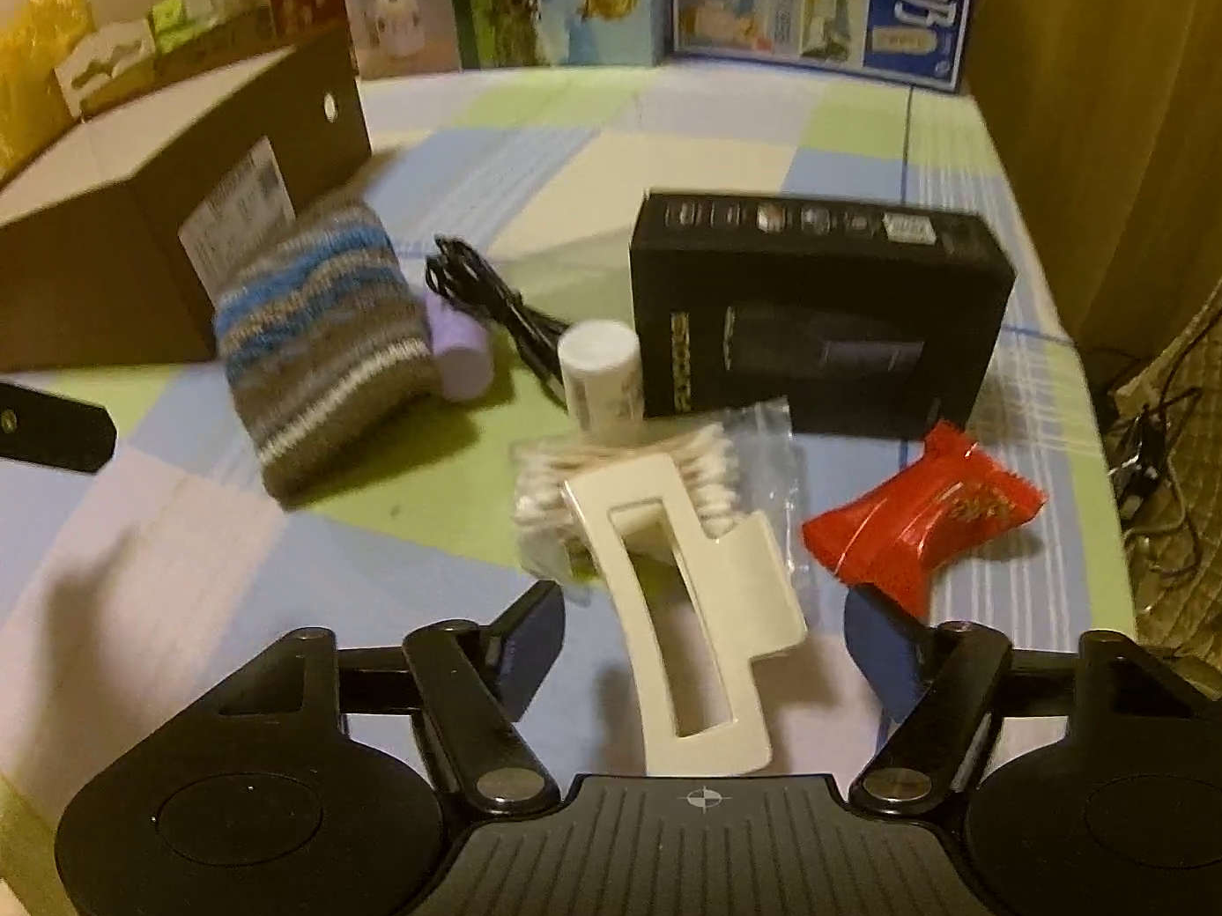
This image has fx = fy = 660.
Query: If the knitted pouch got shoved toward the red snack packet at [951, 501], would it move to the right from the camera's view?
Result: yes
Query: Which half of the picture (left or right) would you mask so that the knitted pouch disappears?
Result: left
Query: Moving sideways, through which edge could the red snack packet at [951, 501] leave the frame after the shorter trip: right or left?
Result: right
Query: Starting from the middle of the photo, should the arm slide right or left to touch the black product box at [854, 310]?
Result: right
